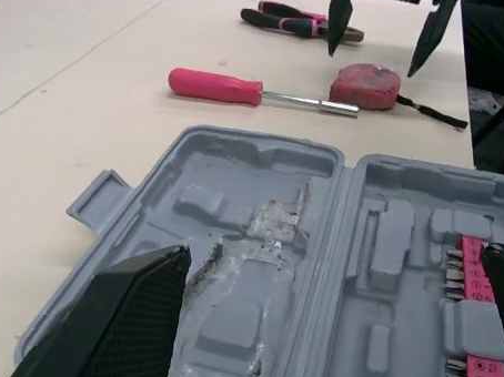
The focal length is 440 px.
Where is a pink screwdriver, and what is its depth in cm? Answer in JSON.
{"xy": [194, 83], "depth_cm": 38.9}
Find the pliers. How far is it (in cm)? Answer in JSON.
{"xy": [273, 16], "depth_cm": 51.4}
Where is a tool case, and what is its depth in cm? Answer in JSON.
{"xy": [318, 304], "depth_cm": 21.7}
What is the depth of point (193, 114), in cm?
37.8
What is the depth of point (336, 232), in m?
0.251
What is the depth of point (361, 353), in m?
0.205
